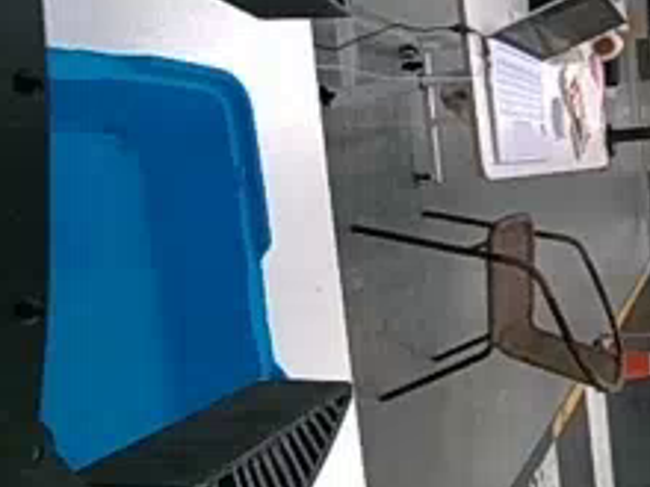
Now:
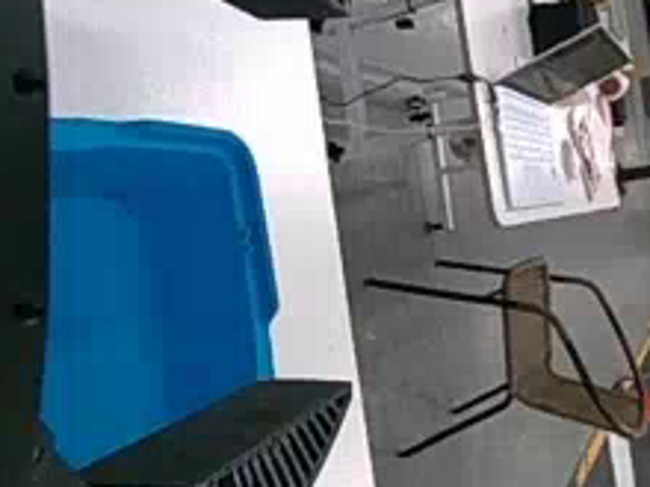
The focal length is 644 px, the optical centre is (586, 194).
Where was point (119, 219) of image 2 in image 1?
[118, 152]
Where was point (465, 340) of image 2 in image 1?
[448, 290]
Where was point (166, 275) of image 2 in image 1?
[163, 209]
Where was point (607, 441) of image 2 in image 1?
[584, 394]
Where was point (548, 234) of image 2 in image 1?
[534, 190]
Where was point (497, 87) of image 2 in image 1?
[491, 40]
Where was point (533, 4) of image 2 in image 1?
out of view
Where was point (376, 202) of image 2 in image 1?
[366, 149]
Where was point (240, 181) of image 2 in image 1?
[237, 121]
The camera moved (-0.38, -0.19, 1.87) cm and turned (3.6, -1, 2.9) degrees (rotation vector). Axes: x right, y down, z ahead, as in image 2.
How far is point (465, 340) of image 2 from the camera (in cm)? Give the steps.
Same point in image 1: (448, 290)
Lens distortion: small
Corrected for the turn = (448, 290) rotated by (-3.6, 1, -2.9) degrees = (464, 338)
Parallax in y = 338 - 340 = -2 px, too small to triangulate
Estimated depth ≈ 252.0 cm
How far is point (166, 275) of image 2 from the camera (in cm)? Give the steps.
Same point in image 1: (163, 209)
Lens distortion: small
Corrected for the turn = (163, 209) rotated by (-3.6, 1, -2.9) degrees = (179, 270)
Parallax in x = 179 - 166 = 13 px
Pixels from centre = 179 - 586 = -407 px
Depth = (focal length · move right - pixels from centre · move ahead) / parallax = (644 · (-0.38) - (-407) · 1.87) / 13 = (-244.72 - (-761.09)) / 13 = 516.37 / 13 = 39.7 cm
